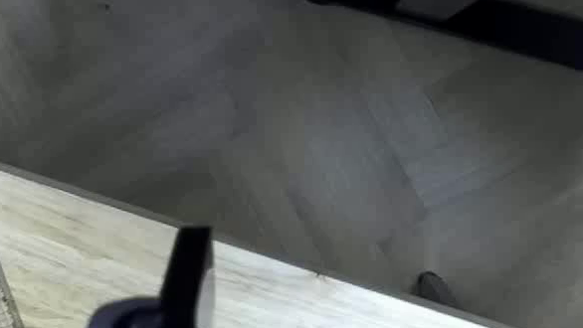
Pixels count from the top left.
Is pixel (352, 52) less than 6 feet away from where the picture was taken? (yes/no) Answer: yes
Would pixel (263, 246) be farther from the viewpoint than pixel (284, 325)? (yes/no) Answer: yes
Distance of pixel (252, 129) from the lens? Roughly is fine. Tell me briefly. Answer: 4 feet from the camera.
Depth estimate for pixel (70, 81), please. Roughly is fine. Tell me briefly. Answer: Around 4 feet.
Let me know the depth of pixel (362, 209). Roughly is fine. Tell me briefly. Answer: The depth is 4 feet.
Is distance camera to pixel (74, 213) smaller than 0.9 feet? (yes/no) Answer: no
